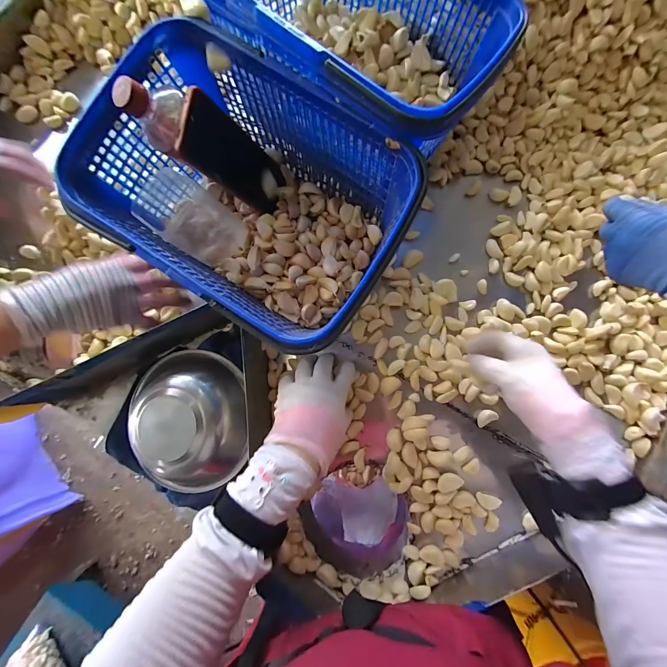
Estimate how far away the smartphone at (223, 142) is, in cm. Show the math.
Edge pixels: (182, 116), (276, 205)
Physical span across the line of sight: about 15.8 cm
Span in the image = sqrt((276 - 182)^2 + (205 - 116)^2) = 129 px
Focal length: about 310 px
Depth = focal length * physical span / span in the image = 310 * 15.8 / 129 = 38.0 cm
